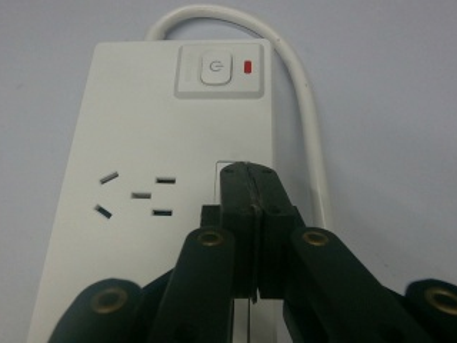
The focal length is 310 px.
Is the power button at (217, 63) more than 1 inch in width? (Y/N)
N.

